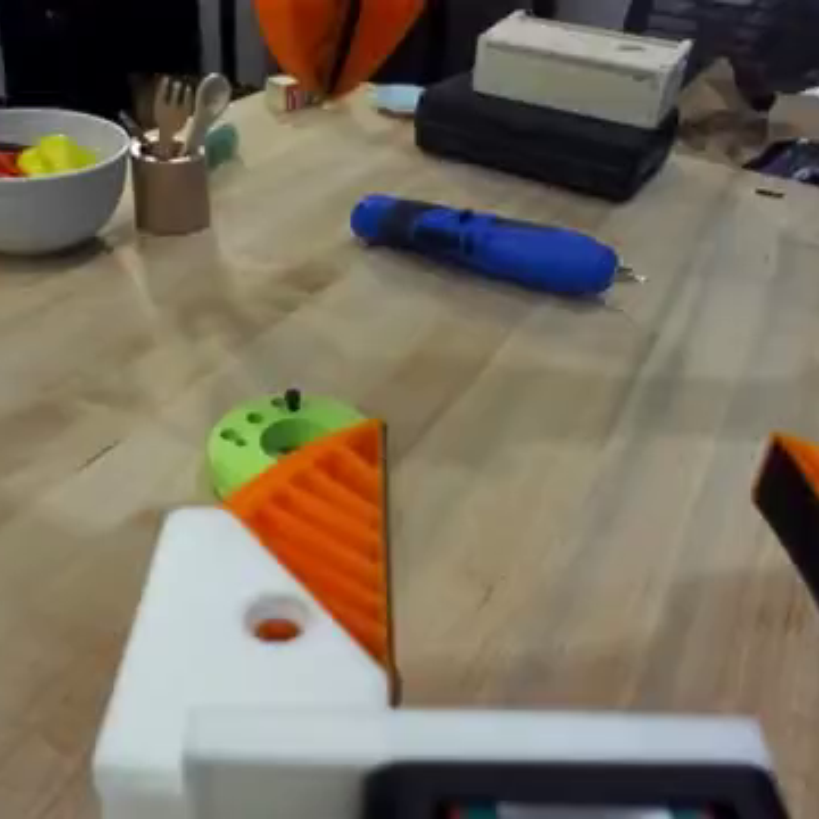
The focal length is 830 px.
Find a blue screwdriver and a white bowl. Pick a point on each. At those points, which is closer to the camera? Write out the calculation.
Blue screwdriver: pixel (483, 244), depth ~ 61.0 cm
White bowl: pixel (14, 189), depth ~ 53.8 cm
Compare the depths: 53.8 < 61.0
Closer: white bowl
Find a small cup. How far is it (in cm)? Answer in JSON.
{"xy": [171, 187], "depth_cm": 62.8}
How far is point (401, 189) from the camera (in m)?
0.77
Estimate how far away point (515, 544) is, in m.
0.40
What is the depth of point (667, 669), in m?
0.35
